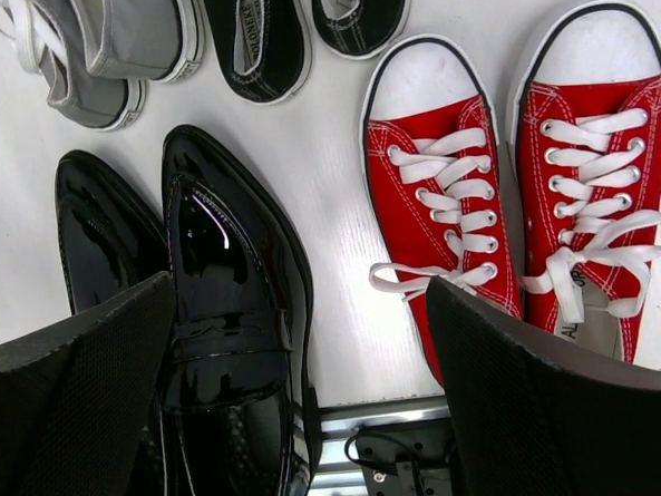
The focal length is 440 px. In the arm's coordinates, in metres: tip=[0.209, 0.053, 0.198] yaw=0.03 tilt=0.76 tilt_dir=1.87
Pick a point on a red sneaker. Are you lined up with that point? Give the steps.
Red sneaker: at (427, 195)
Where the gripper would land if lowered straight down: (361, 217)
Gap right in the picture ≈ 0.045 m
Gap up in the picture ≈ 0.021 m
Picture right, in the arm's axes = (cos(yaw), sin(yaw)) = (cos(0.03), sin(0.03)) = (1.000, 0.030)
Picture up, in the arm's axes = (-sin(yaw), cos(yaw)) = (-0.030, 1.000)
Move = gap right × picture right + gap up × picture up = 0.045 × (1.000, 0.030) + 0.021 × (-0.030, 1.000) = (0.044, 0.022) m
New position = tip + move = (0.209, 0.053) + (0.044, 0.022) = (0.253, 0.075) m
Length of the move = √(0.044² + 0.022²) = 0.049 m
Lined up (within 0.02 m)? 0.049 ≥ 0.02, so no
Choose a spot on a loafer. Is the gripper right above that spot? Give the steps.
Loafer: at (226, 295)
Where the gripper would land if lowered straight down: (361, 217)
Gap right in the picture ≈ -0.083 m
Gap up in the picture ≈ -0.050 m
Picture right, in the arm's axes = (cos(yaw), sin(yaw)) = (cos(0.03), sin(0.03)) = (1.000, 0.030)
Picture up, in the arm's axes = (-sin(yaw), cos(yaw)) = (-0.030, 1.000)
Move = gap right × picture right + gap up × picture up = -0.083 × (1.000, 0.030) + (-0.050) × (-0.030, 1.000) = (-0.082, -0.052) m
New position = tip + move = (0.209, 0.053) + (-0.082, -0.052) = (0.127, 0.001) m
Length of the move = √((-0.082)² + (-0.052)²) = 0.097 m
Lined up (within 0.02 m)? 0.097 ≥ 0.02, so no
